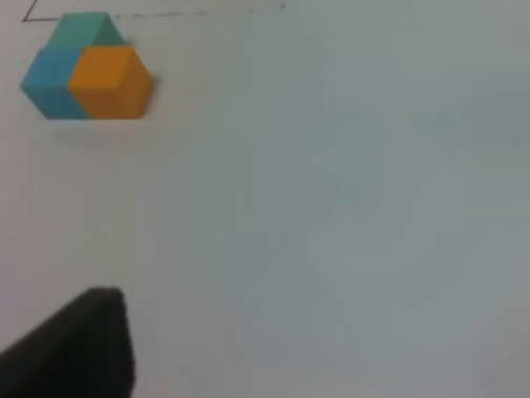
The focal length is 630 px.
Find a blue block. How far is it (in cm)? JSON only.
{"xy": [45, 82], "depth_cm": 48.1}
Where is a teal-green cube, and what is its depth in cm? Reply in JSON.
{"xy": [91, 27], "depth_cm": 51.2}
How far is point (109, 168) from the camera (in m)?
0.48
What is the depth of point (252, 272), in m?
0.40
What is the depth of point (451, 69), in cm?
47.8
